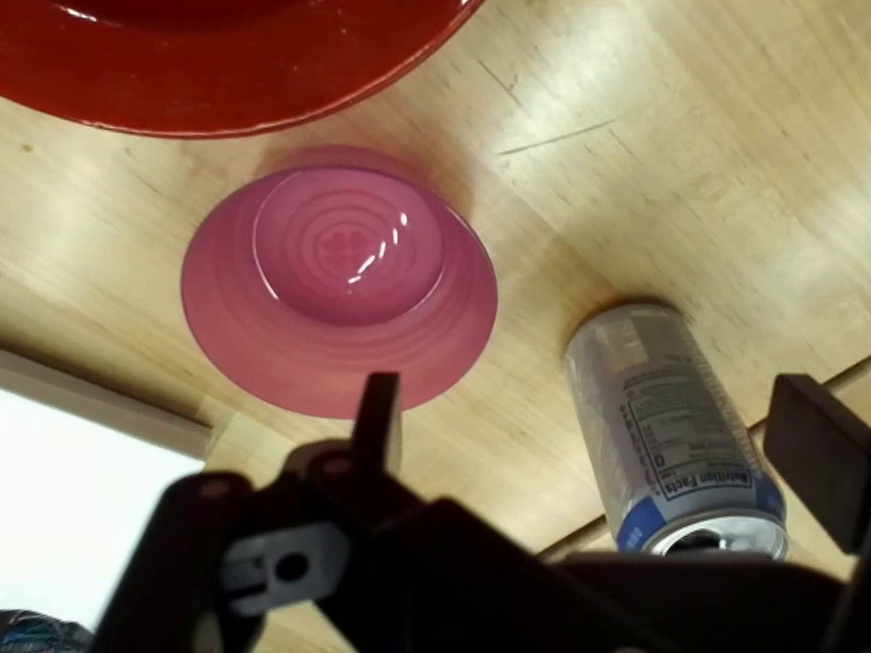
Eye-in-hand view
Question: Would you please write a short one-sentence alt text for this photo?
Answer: A robot gripper hovers over a light wooden surface holding tableware and a drink can.

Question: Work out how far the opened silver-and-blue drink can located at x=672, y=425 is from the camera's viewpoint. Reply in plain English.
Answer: Close to 25.6 cm.

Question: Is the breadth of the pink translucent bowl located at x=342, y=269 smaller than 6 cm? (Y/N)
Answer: N.

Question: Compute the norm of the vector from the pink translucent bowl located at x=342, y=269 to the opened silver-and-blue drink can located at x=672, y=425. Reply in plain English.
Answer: 15.4 cm or so.

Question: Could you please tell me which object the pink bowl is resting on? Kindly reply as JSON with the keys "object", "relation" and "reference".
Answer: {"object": "pink bowl", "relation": "on", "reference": "wooden surface"}

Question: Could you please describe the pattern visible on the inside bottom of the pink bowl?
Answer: Concentric rings

